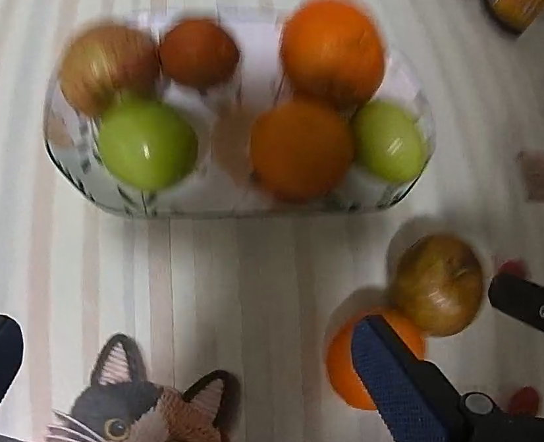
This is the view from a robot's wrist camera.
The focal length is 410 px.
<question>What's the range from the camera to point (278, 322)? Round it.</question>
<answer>25 cm</answer>
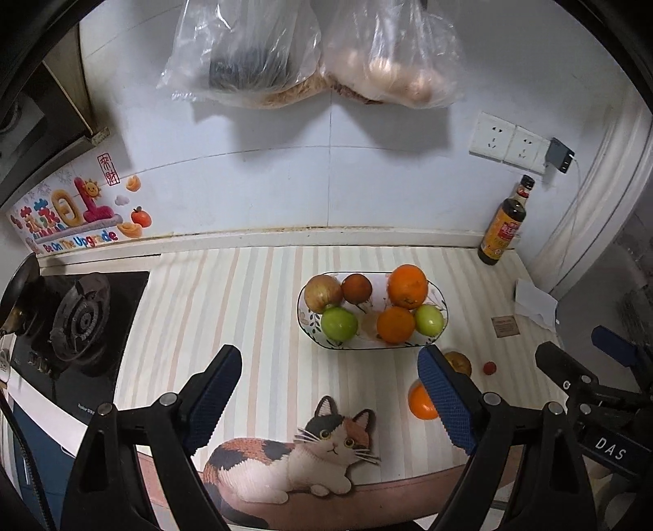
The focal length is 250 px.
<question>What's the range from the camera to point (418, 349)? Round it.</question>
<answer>41 cm</answer>
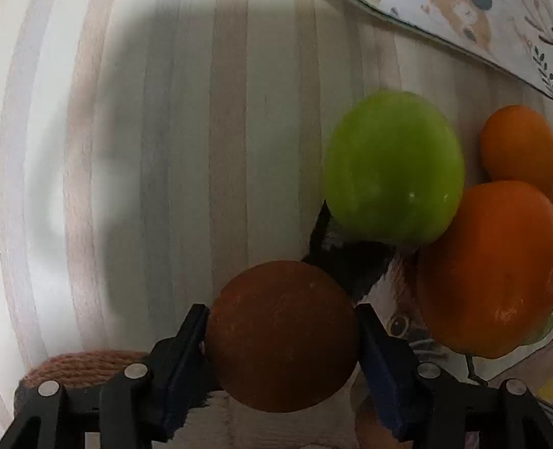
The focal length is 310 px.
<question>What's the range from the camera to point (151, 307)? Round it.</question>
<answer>10 cm</answer>
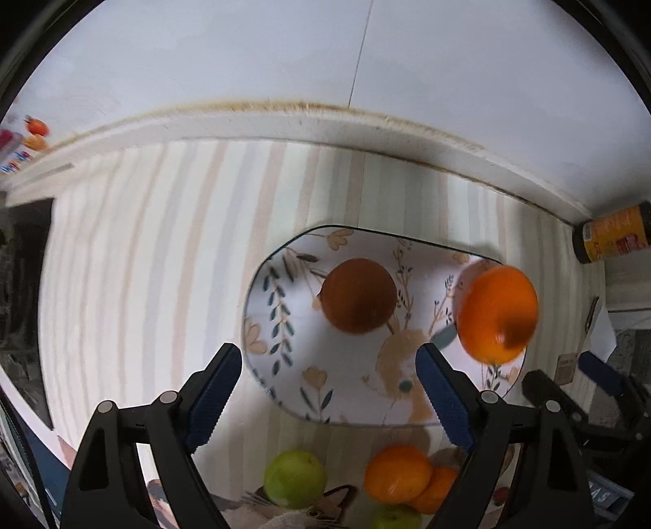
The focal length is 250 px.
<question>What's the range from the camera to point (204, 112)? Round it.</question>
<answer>18 cm</answer>
